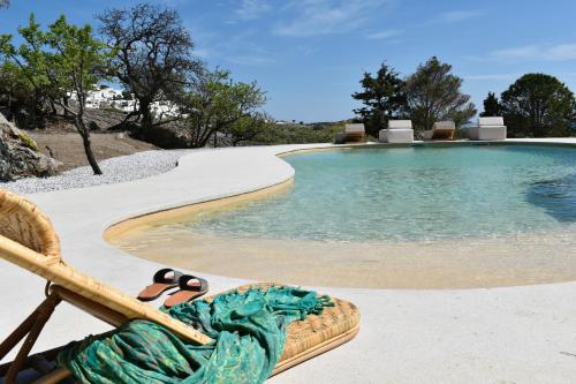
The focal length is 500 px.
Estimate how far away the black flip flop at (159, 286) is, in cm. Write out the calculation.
Opposite edges: (136, 297), (181, 272)
Physical size ≈ 30.6 cm
Apparent size = √((181 − 136)² + (297 − 272)²) = 51 px
Distance = focal length × physical size / apparent size = 500 × 30.6 / 51 = 300.0 cm
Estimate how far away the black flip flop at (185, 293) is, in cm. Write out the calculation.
Opposite edges: (163, 303), (208, 290)
Physical size ≈ 27.1 cm
Apparent size = √((208 − 163)² + (303 − 290)²) = 47 px
Distance = focal length × physical size / apparent size = 500 × 27.1 / 47 = 288.3 cm
